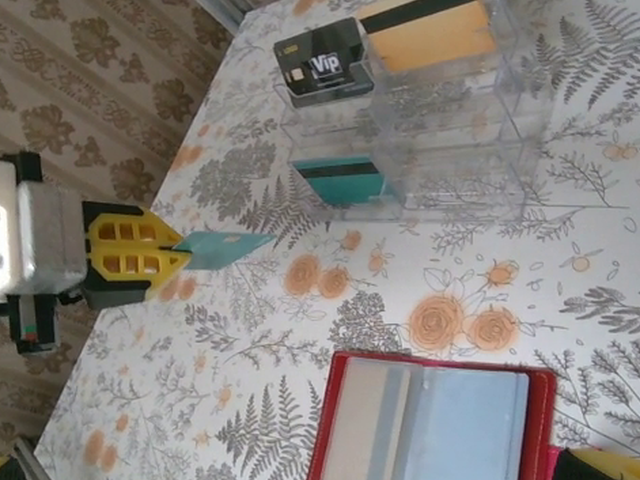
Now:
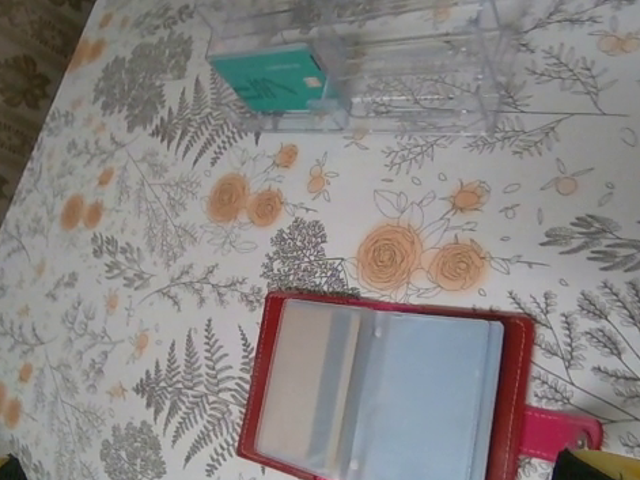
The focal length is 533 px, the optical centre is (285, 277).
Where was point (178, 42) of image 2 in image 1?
[263, 149]
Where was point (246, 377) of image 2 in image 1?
[314, 424]
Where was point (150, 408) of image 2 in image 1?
[230, 452]
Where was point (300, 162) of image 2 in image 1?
[363, 245]
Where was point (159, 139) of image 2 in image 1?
[245, 226]
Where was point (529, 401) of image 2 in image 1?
[552, 442]
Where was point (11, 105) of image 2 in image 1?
[122, 198]
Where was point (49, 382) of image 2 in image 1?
[142, 431]
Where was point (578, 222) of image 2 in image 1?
[590, 293]
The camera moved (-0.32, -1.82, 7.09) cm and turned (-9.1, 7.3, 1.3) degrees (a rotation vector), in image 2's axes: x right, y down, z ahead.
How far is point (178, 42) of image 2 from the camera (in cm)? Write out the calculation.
Match in image 1: (263, 149)
Lens distortion: small
With the camera's turn undone = (263, 149) rotated by (9.1, -7.3, -1.3) degrees = (187, 54)
Disparity in y = 54 − 42 = 12 px
Pixels from centre = 54 − 277 = -223 px
Depth = (focal length × move down − pixels from centre × move ahead) / disparity = (533 × (-1.82) − (-223) × 7.09) / 12 = (-970.06 − (-1581.07)) / 12 = 611.01 / 12 = 50.9 cm
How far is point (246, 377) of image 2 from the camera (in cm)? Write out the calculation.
Match in image 1: (314, 424)
Lens distortion: small
With the camera's turn undone = (314, 424) rotated by (9.1, -7.3, -1.3) degrees = (248, 336)
Disparity in y = 336 − 377 = -41 px
Pixels from centre = 336 − 277 = 59 px
Depth = (focal length × move down − pixels from centre × move ahead) / disparity = (533 × (-1.82) − 59 × 7.09) / (-41) = (-970.06 − 418.31) / (-41) = -1388.37 / (-41) = 33.9 cm
